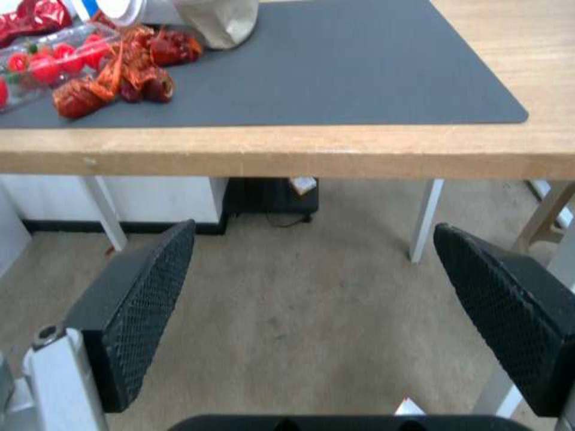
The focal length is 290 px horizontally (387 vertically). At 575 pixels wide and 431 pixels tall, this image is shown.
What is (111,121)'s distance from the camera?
308mm

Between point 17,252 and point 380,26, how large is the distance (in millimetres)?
1557

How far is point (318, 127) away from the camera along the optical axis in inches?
10.55

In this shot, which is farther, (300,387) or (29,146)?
(300,387)

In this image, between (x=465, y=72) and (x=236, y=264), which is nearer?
(x=465, y=72)

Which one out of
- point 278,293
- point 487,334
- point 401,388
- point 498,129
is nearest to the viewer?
point 487,334

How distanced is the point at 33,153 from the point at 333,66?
1.078 feet

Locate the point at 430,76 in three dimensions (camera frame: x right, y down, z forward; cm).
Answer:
(15.3, -11.4, 31.2)

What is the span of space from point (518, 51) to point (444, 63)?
0.293 ft

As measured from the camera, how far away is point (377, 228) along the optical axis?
122.4cm

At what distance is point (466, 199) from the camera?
4.334 feet

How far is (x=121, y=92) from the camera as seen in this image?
0.33 m

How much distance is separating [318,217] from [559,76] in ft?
3.30

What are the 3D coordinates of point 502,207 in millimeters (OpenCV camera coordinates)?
(951, -33, 1287)

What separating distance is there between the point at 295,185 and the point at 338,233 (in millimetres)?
241

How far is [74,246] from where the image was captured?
4.050 ft

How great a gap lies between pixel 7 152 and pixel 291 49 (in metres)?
0.34

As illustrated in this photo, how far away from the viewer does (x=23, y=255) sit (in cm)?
121.8

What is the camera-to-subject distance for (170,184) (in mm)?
1124

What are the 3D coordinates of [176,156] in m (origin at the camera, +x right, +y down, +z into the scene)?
(-0.103, -0.041, 0.263)

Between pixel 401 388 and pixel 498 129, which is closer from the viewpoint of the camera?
pixel 498 129

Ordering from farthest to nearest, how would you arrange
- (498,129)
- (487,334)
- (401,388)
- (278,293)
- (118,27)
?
(278,293)
(401,388)
(118,27)
(498,129)
(487,334)

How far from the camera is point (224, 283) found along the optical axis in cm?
108.7
